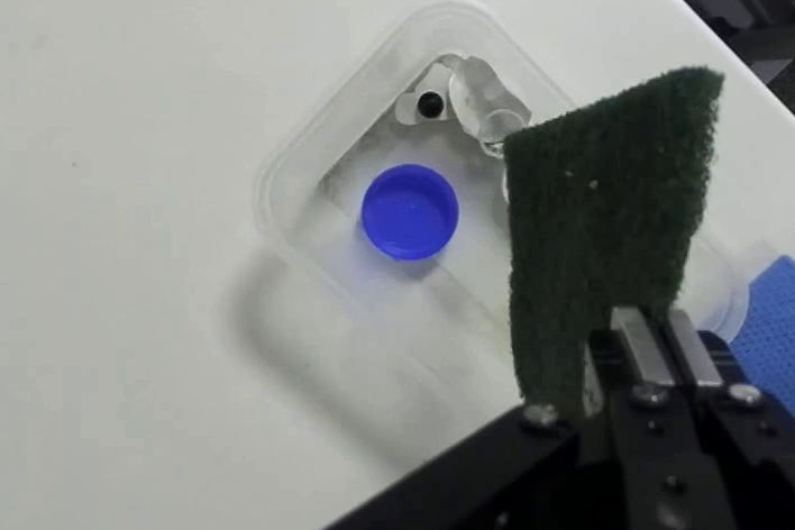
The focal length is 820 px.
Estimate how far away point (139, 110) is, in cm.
32.4
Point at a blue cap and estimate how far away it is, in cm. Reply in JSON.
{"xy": [409, 201], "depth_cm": 33.4}
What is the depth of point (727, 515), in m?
0.095
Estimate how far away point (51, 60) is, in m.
0.318
